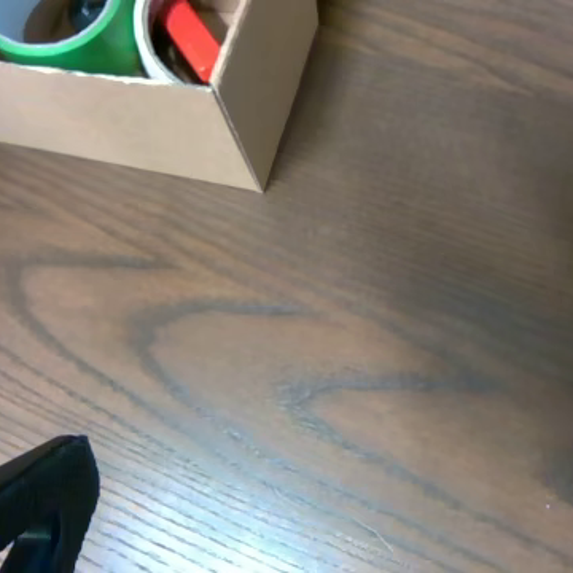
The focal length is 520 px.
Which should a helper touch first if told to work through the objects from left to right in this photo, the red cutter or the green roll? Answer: the green roll
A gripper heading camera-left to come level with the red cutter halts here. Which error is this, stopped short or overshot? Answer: stopped short
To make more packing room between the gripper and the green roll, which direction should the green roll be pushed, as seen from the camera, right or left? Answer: left
